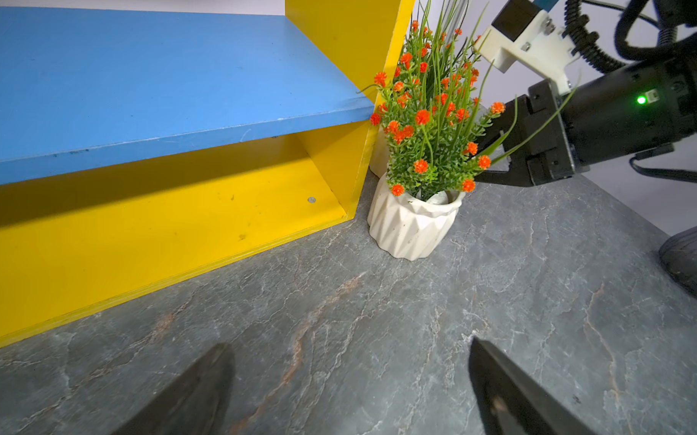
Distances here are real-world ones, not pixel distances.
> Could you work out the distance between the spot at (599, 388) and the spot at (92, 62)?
50.1cm
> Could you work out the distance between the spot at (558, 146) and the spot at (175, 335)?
31.7cm
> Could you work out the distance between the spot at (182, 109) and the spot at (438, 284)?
27.9cm
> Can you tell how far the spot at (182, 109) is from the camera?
16.4cm
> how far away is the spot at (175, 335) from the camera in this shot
21.3cm
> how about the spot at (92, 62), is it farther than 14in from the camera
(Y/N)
N
